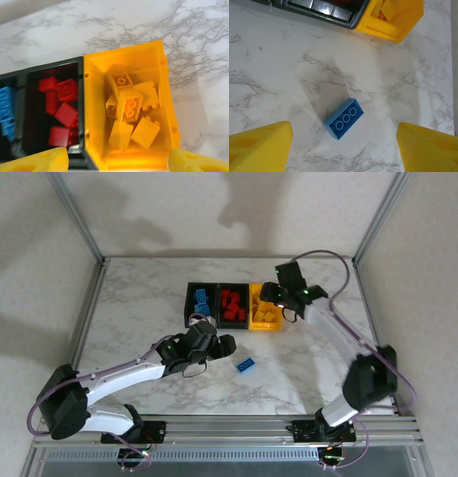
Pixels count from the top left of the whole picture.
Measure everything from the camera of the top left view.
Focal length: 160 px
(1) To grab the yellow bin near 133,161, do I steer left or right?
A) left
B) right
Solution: B) right
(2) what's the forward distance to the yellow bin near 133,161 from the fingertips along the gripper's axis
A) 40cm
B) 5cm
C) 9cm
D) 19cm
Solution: C) 9cm
